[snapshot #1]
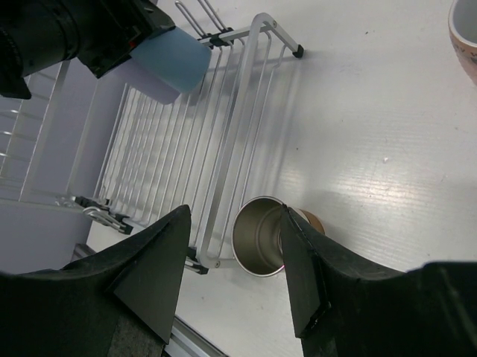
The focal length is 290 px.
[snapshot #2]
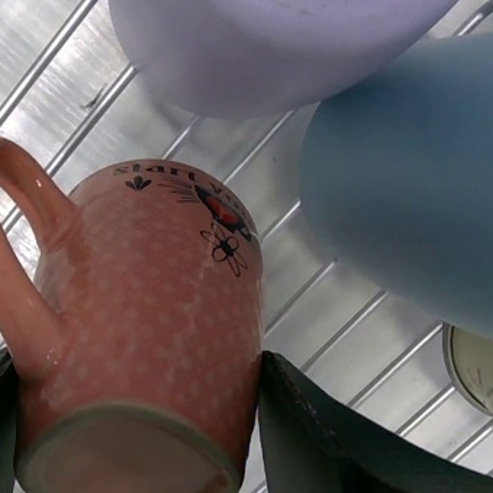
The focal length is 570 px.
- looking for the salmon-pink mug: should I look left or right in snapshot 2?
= left
